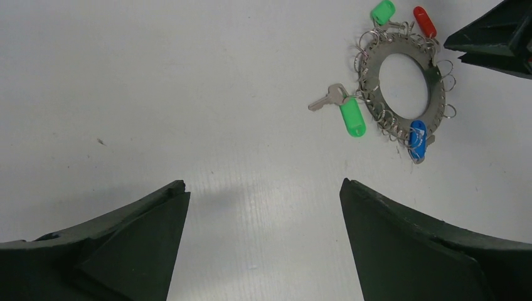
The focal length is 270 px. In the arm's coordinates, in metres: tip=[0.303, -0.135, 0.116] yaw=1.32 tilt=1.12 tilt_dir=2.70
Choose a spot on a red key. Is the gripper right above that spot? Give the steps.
Red key: pixel (424, 22)
Spot straight below the gripper: (227, 195)
Error right in the image ≈ 0.249 m
Error up in the image ≈ 0.232 m
Image right, in the arm's axes = (cos(yaw), sin(yaw)) = (cos(1.32), sin(1.32)) = (0.248, 0.969)
Image up, in the arm's axes = (-sin(yaw), cos(yaw)) = (-0.969, 0.248)
Move = error right × image right + error up × image up = 0.249 × (0.248, 0.969) + 0.232 × (-0.969, 0.248) = (-0.163, 0.299) m
New position = tip + move = (0.303, -0.135) + (-0.163, 0.299) = (0.140, 0.164) m
Length of the move = √((-0.163)² + 0.299²) = 0.341 m
Lined up (within 0.02 m)? 0.341 ≥ 0.02, so no
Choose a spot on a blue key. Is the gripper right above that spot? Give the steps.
Blue key: pixel (418, 139)
Spot straight below the gripper: (227, 195)
Error right in the image ≈ 0.220 m
Error up in the image ≈ 0.070 m
Image right, in the arm's axes = (cos(yaw), sin(yaw)) = (cos(1.32), sin(1.32)) = (0.248, 0.969)
Image up, in the arm's axes = (-sin(yaw), cos(yaw)) = (-0.969, 0.248)
Move = error right × image right + error up × image up = 0.220 × (0.248, 0.969) + 0.070 × (-0.969, 0.248) = (-0.013, 0.231) m
New position = tip + move = (0.303, -0.135) + (-0.013, 0.231) = (0.290, 0.096) m
Length of the move = √((-0.013)² + 0.231²) = 0.231 m
Lined up (within 0.02 m)? 0.231 ≥ 0.02, so no
